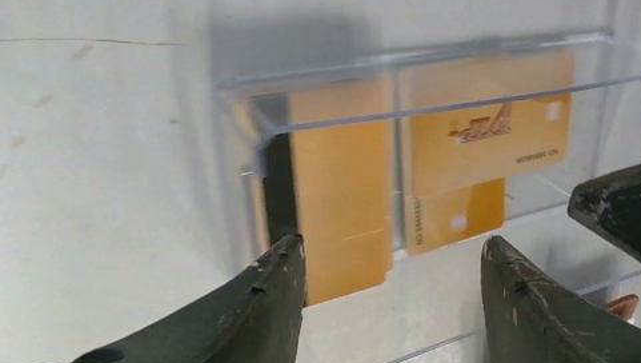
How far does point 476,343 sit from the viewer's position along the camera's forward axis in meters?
0.307

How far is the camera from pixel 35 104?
0.188 metres

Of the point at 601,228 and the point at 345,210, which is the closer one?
the point at 601,228

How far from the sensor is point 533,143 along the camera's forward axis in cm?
26.1

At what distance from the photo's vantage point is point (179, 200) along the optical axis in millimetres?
215

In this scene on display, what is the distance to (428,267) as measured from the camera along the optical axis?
273 mm

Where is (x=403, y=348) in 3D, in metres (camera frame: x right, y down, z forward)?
(0.042, 0.084, 0.287)

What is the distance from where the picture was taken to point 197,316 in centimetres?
9.6

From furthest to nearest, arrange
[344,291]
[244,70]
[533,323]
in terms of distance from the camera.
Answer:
[344,291], [244,70], [533,323]

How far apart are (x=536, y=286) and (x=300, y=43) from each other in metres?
0.135

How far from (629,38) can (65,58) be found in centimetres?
24.5

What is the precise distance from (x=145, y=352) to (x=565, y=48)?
23.6 cm

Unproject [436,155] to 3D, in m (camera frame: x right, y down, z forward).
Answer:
(0.050, -0.011, 0.242)

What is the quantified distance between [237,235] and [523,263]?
135 mm

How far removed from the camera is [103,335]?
0.225m

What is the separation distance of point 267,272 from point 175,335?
3.2 centimetres

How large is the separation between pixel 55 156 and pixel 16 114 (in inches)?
0.67

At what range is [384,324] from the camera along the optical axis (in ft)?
0.907

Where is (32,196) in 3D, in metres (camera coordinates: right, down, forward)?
(-0.091, 0.005, 0.198)

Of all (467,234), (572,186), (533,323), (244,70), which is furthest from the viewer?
(572,186)

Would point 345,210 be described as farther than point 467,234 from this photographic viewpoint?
No

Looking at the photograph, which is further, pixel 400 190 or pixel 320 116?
pixel 400 190

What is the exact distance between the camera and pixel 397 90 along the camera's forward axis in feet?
0.750
